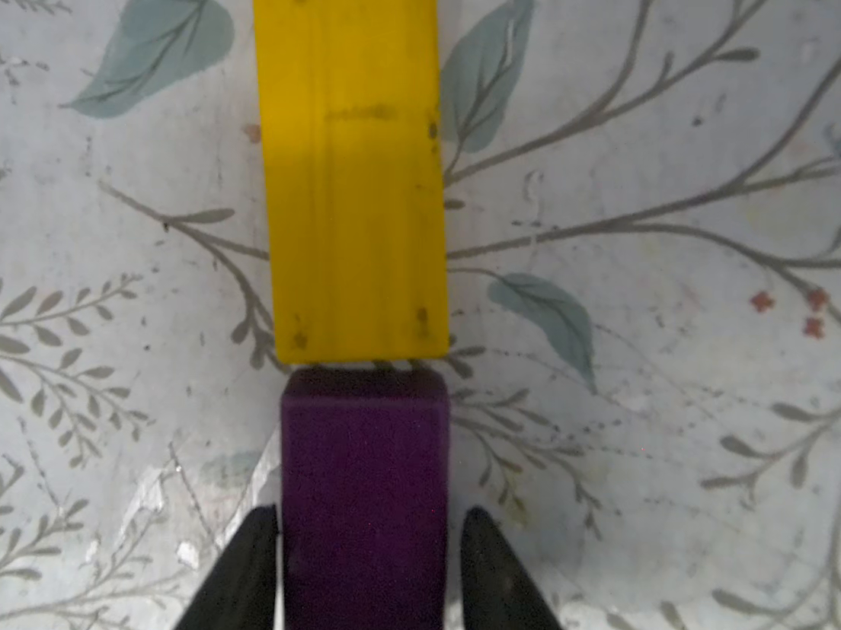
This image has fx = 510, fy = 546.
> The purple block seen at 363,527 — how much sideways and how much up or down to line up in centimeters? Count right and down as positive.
[-0.2, -0.9]
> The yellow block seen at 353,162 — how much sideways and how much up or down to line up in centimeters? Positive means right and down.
[-0.4, -6.2]
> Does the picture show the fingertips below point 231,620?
no
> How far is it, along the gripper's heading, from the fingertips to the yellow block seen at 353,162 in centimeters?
1.8
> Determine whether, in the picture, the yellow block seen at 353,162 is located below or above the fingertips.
above
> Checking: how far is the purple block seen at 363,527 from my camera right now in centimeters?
8.7
